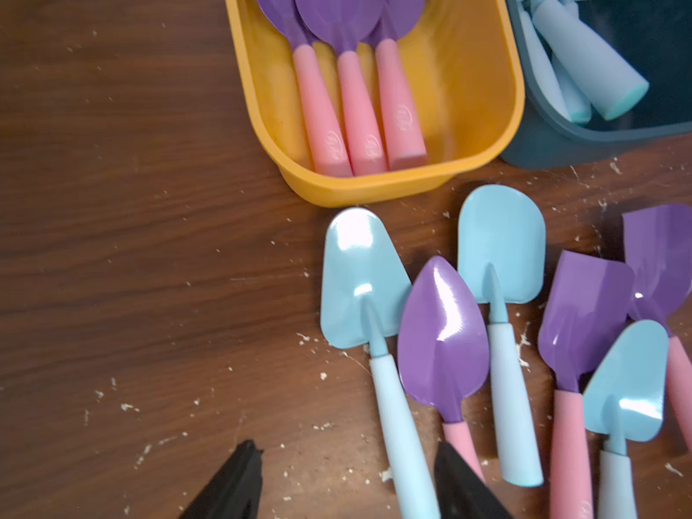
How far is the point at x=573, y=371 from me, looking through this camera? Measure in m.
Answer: ~0.231 m
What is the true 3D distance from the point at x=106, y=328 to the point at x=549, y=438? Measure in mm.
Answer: ~341 mm
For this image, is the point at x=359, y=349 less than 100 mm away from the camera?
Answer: no
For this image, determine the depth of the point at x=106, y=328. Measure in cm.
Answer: ~19.4 cm
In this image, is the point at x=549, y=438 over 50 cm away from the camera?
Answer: no
